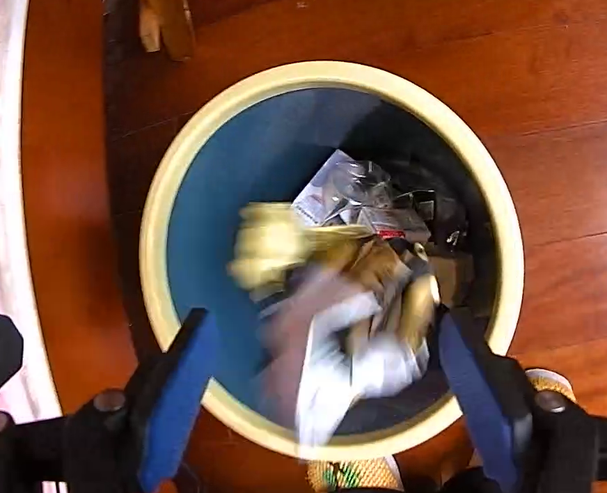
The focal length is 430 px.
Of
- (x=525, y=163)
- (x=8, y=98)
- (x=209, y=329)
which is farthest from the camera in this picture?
(x=525, y=163)

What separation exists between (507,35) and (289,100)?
0.303m

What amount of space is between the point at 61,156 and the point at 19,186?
66 millimetres

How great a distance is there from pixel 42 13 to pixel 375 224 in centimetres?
38.8

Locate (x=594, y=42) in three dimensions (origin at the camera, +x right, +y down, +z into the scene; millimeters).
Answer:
(324, -221, 351)

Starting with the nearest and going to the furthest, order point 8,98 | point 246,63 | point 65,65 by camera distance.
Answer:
1. point 8,98
2. point 65,65
3. point 246,63

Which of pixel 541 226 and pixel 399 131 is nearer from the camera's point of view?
pixel 399 131

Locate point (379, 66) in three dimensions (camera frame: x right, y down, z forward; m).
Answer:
(0.085, -0.203, 0.447)

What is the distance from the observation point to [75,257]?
1.205 ft

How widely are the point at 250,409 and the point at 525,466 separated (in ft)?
0.755

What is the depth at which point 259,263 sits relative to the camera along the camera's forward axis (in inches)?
14.37

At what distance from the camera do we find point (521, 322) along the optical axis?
16.47 inches

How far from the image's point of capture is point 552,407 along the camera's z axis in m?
0.073

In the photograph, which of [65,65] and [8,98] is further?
[65,65]

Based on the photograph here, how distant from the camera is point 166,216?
279 mm

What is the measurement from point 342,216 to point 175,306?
0.172m

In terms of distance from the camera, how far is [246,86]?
0.782 feet

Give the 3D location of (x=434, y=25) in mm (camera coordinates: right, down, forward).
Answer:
(147, -248, 418)

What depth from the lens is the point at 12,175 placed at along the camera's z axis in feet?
0.970

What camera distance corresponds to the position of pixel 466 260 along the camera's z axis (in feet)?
1.111

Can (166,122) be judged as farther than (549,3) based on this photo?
Yes

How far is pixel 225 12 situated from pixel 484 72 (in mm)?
352

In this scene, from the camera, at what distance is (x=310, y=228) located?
37.6 cm
